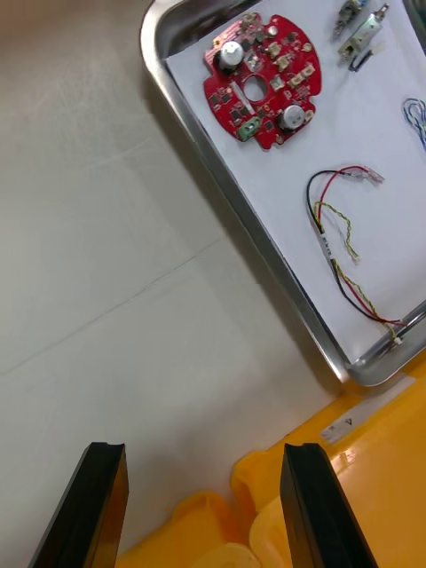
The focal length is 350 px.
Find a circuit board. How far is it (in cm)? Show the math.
Location: (286, 64)
Edges: (215, 116), (310, 42)
Apparent size = sqrt((310 - 215)**2 + (116 - 42)**2) = 120 px
Physical size ~ 9.0 cm
Distance = focal length * physical size / apparent size = 350 * 9.0 / 120 = 26.2 cm
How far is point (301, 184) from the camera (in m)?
0.291
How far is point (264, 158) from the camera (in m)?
0.281
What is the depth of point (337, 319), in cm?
31.8
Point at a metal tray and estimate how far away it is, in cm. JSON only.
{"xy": [163, 30], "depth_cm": 24.5}
